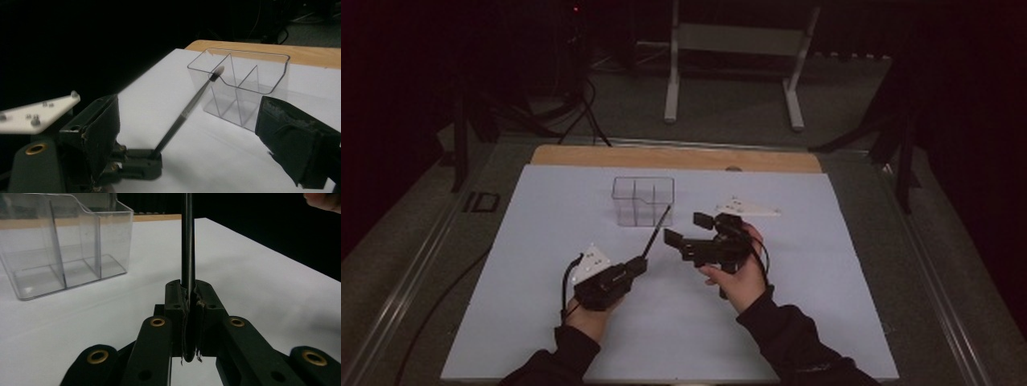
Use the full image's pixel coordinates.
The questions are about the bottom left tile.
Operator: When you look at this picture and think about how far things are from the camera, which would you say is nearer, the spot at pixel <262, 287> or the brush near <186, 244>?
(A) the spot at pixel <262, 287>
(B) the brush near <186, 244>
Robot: B
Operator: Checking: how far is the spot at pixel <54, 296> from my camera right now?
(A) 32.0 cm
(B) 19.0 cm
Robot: B
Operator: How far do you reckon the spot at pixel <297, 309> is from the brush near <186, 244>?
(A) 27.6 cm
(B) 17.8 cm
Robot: A
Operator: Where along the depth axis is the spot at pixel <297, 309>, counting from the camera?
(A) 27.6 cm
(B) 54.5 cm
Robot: A
